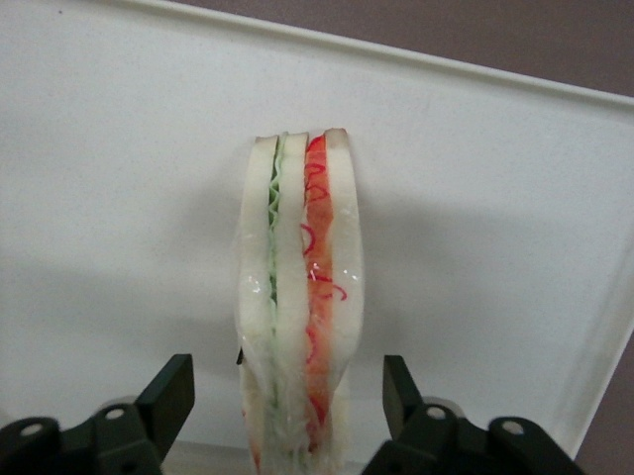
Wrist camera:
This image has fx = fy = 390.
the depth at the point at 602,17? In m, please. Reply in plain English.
From the lens, the point at 602,17 is about 0.18 m away.
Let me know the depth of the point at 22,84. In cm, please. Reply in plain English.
In camera coordinates, the point at 22,84 has a depth of 18 cm.
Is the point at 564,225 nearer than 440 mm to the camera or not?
yes
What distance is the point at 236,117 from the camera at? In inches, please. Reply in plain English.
The distance from the camera to the point at 236,117 is 8 in.
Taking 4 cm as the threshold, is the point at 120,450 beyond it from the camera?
yes
